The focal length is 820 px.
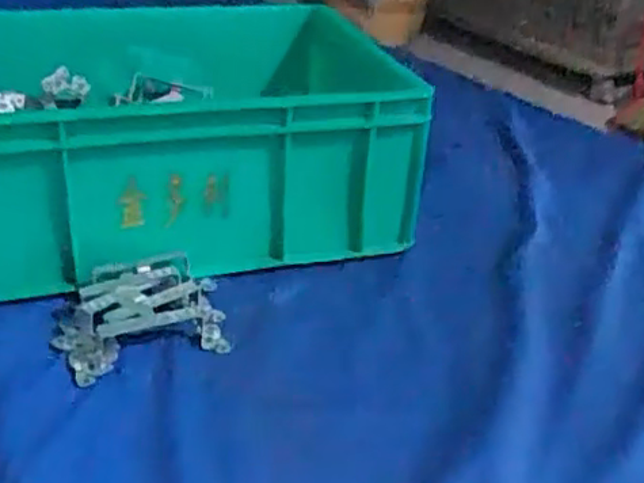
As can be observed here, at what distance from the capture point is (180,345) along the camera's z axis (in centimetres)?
57.8

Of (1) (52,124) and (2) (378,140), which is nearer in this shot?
(1) (52,124)

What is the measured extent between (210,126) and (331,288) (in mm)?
162

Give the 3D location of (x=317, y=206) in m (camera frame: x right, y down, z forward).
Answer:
(-0.003, -0.028, 0.663)

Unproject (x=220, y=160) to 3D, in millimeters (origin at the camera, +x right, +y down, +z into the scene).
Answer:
(-76, -60, 618)

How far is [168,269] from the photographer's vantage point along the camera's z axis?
612 millimetres

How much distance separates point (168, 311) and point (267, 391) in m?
0.087

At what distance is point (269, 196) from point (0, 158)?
0.197 meters

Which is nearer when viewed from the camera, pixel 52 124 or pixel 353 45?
pixel 52 124

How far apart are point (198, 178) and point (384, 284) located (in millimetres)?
171

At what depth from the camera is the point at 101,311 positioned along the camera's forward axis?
1.868 feet

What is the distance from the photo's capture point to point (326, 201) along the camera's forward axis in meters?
0.663

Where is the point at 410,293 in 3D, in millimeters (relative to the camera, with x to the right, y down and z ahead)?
(71, 42, 661)

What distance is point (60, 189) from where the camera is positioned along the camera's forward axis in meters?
0.574

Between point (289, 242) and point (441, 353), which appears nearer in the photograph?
point (441, 353)

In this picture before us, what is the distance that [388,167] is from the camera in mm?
667

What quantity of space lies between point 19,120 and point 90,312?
137 millimetres

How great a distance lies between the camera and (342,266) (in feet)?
2.238

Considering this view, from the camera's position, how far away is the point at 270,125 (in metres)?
0.609

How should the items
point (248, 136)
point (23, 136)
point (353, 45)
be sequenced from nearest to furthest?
point (23, 136) < point (248, 136) < point (353, 45)

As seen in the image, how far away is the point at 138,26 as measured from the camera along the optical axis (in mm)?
794

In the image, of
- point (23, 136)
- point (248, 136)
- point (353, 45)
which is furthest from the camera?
point (353, 45)

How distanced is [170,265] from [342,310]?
13.4 cm
